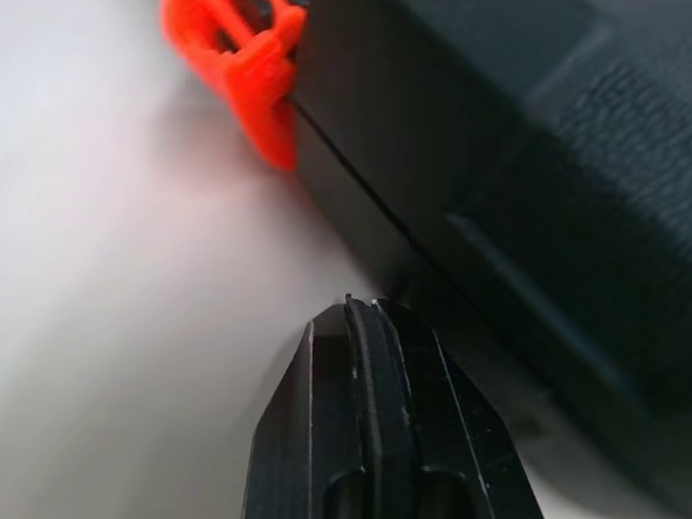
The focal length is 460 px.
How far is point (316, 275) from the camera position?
3.95 inches

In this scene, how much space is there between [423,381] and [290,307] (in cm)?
4.0

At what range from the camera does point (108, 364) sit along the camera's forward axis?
8.8cm

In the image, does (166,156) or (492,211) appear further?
(166,156)

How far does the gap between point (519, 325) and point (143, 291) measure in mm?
74

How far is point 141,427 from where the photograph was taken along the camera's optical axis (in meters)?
0.083

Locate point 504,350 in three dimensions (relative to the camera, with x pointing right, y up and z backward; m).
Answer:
(0.022, -0.013, -0.066)

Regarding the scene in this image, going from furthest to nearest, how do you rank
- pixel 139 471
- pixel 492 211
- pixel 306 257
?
pixel 306 257 → pixel 139 471 → pixel 492 211

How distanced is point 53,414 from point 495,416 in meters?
0.077

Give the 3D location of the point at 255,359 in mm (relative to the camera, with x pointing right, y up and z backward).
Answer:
(-18, -20, -91)

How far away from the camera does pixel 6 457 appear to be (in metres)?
0.078

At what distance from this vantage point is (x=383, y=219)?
77 millimetres

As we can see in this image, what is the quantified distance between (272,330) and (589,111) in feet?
0.221

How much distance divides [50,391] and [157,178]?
0.166ft

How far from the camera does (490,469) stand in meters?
0.056

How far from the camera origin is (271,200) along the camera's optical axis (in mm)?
107

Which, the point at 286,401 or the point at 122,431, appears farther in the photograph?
the point at 122,431

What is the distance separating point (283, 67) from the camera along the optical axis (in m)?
0.076

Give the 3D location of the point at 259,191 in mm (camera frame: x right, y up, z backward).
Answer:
(-20, 16, -108)

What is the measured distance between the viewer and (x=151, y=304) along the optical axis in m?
0.094

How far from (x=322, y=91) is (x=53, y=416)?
75 mm

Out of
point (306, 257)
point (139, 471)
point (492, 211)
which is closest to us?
point (492, 211)

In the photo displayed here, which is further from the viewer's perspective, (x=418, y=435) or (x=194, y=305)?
(x=194, y=305)
